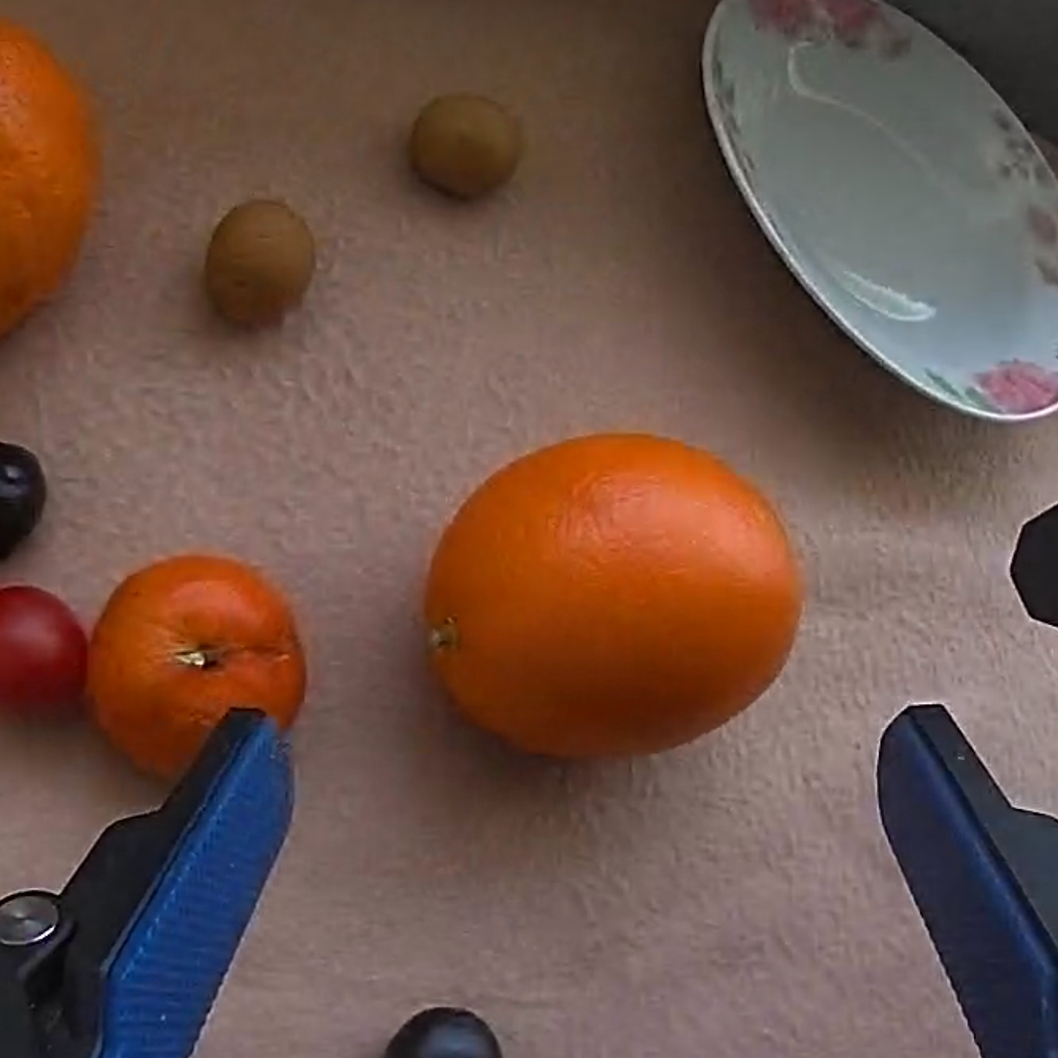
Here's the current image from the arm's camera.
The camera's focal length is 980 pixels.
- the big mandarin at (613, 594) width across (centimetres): 7
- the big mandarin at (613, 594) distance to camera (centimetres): 17
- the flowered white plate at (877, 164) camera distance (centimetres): 33
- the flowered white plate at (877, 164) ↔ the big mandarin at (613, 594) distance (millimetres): 234
